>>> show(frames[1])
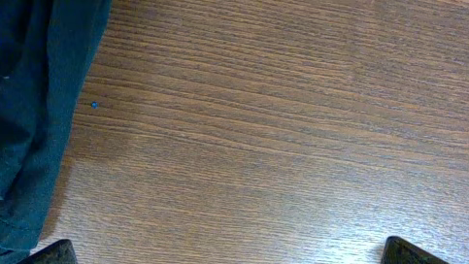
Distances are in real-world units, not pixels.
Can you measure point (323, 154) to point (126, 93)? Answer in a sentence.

It's about 12.6 cm.

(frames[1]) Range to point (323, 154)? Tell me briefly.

Somewhere near 19.9 cm.

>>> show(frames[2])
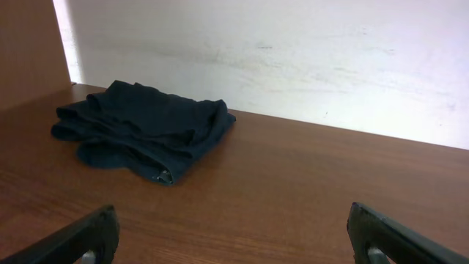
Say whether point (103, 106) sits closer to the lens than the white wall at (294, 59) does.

yes

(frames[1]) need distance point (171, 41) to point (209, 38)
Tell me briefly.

2.2 cm

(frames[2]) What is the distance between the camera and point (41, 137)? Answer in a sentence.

The camera is 43.0 cm from point (41, 137).

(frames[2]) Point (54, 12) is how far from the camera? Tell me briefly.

Looks like 56.4 cm.

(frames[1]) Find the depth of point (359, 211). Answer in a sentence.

The camera is 20.6 cm from point (359, 211).

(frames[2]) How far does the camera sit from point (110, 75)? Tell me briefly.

Around 64.7 cm.

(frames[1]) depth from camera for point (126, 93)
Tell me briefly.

Approximately 18.5 cm.

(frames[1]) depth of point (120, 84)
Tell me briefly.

About 18.4 cm.

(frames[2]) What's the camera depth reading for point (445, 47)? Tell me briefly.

Maybe 49.0 cm.

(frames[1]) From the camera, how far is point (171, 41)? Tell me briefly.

18.3 cm, roughly.

